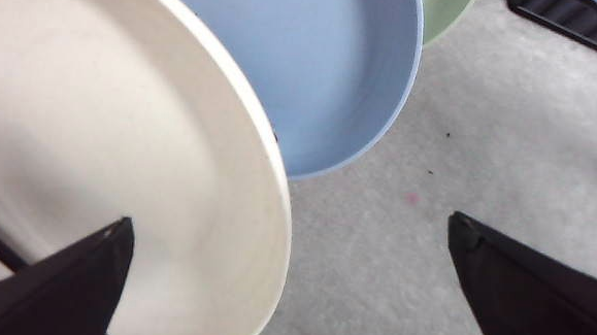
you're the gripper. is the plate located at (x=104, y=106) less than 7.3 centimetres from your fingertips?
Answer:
Nope.
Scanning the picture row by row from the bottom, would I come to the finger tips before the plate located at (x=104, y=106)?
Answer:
Yep.
